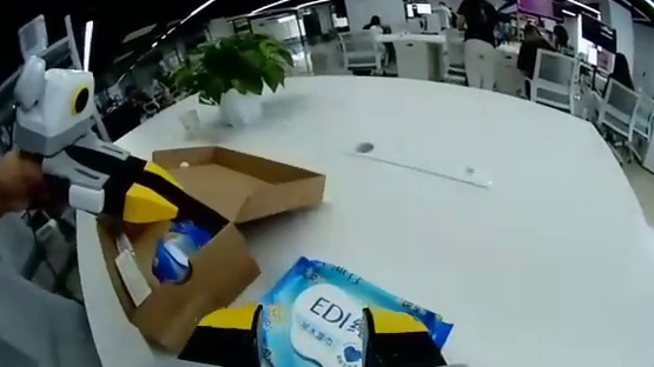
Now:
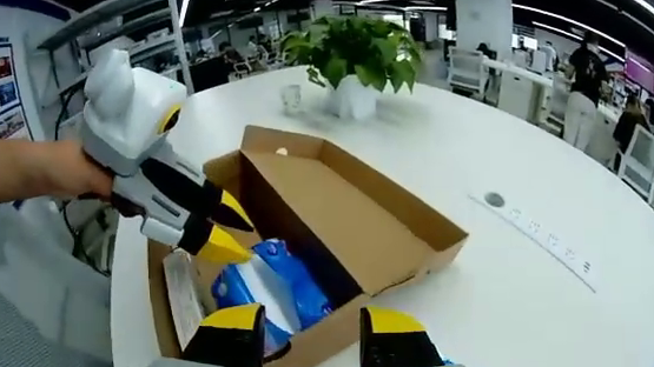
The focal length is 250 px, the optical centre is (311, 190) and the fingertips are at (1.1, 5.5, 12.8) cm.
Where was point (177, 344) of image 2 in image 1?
[133, 304]
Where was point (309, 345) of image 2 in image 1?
[207, 268]
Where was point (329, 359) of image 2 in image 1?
[243, 292]
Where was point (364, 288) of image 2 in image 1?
[231, 220]
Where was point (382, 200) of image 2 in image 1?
[259, 175]
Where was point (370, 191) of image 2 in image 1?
[252, 172]
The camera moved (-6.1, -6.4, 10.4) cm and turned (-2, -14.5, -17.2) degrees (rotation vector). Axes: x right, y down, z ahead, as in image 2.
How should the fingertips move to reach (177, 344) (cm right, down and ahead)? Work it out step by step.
Same point in image 1: (133, 304)
Lens distortion: too large to triangulate
Depth by eye ≈ 15.5 cm
Right of the camera ≈ -11.1 cm
Down from the camera ≈ 12.7 cm
From the fingertips = (right, down, depth) - fingertips = (-11.1, 12.7, 15.5) - (1.1, 5.5, 12.8) = (-12.2, 7.2, 2.7) cm
Between the fingers? no
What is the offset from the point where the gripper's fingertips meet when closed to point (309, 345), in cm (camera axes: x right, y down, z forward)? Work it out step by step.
Same point in image 1: (207, 268)
Lens distortion: too large to triangulate
Depth by eye ≈ 14.7 cm
Right of the camera ≈ -0.2 cm
Down from the camera ≈ 10.6 cm
From the fingertips = (right, down, depth) - fingertips = (-0.2, 10.6, 14.7) - (1.1, 5.5, 12.8) = (-1.3, 5.1, 1.9) cm
Between the fingers? no
